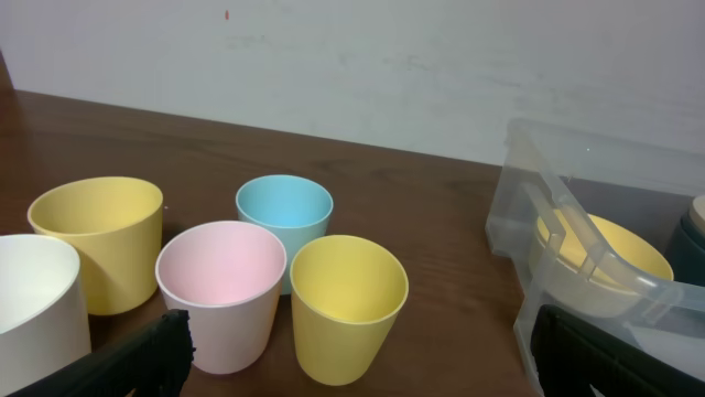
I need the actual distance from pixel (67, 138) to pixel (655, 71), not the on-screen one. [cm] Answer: 85.2 cm
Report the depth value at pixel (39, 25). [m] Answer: 0.531 m
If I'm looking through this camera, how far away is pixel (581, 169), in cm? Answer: 39.5 cm
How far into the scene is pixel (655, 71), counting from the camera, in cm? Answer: 53.0 cm
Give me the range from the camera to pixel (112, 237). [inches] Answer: 9.3 in
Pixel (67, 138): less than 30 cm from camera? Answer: No
